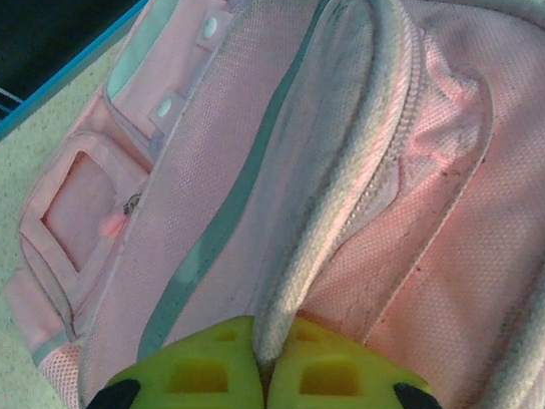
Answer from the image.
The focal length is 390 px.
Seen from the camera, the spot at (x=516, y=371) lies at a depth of 8 cm.
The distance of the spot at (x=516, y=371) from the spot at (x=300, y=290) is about 5 cm.
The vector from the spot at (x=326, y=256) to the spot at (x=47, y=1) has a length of 44 cm.
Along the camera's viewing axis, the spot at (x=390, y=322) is 10 cm out.
